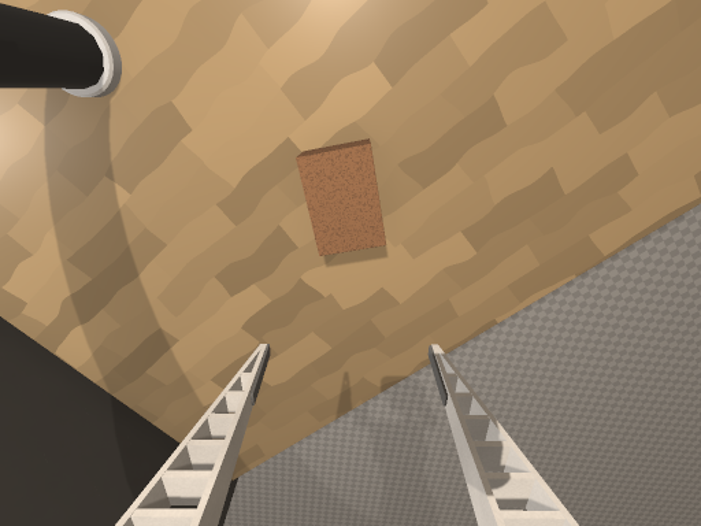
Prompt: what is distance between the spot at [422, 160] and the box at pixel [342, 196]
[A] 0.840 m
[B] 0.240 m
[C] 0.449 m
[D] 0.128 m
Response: D

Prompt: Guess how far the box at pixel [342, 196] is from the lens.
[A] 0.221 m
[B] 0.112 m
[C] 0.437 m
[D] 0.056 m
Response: C

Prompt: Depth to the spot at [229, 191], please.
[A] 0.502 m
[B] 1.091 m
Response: A

